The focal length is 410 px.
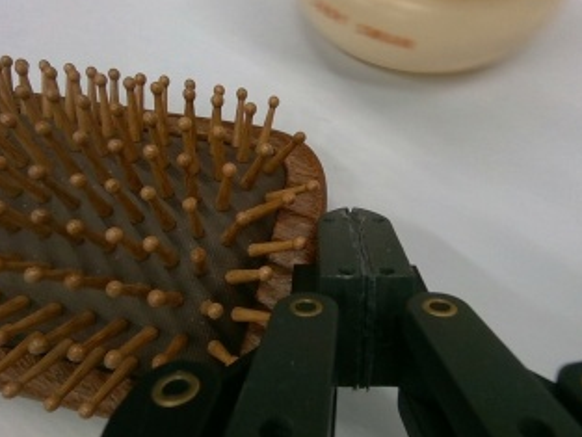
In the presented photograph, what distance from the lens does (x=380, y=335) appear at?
72 mm

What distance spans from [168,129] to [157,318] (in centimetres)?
4.7

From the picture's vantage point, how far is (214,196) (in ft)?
0.34

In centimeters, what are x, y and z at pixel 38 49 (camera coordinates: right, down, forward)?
(-10.0, -6.7, 16.5)

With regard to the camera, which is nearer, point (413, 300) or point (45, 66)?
point (413, 300)

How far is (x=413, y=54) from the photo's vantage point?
0.13 m

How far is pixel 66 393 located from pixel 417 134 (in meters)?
0.12

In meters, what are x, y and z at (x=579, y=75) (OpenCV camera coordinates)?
(0.106, -0.053, 0.142)

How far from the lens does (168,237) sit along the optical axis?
0.323ft

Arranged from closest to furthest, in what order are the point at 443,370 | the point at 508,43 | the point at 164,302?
the point at 443,370 < the point at 164,302 < the point at 508,43

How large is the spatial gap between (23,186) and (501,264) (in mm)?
126

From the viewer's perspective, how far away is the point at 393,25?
0.12m

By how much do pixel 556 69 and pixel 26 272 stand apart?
0.577 ft

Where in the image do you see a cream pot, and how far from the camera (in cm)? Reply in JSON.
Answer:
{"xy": [428, 26], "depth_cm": 12.2}

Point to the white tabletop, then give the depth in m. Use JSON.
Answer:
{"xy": [553, 153], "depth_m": 0.127}

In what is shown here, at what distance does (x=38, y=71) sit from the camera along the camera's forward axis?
0.16 m

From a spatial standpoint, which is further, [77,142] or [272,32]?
[272,32]

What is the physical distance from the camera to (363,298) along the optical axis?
2.82 inches

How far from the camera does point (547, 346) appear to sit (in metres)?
0.10

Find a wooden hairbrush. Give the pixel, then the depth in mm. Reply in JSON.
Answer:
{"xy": [97, 253], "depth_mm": 97}
